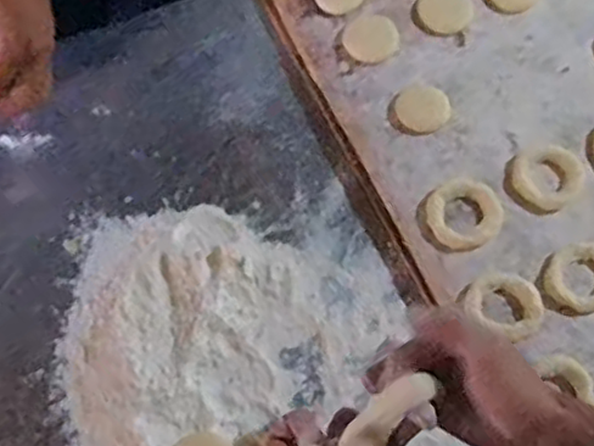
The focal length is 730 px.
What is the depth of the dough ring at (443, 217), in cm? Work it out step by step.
Endpoints: (419, 216), (504, 216)
True span ≈ 7.0 cm
Apparent span = 504 − 419 = 85 px
Depth = focal length × true span / apparent span = 730 × 7.0 / 85 = 60.1 cm
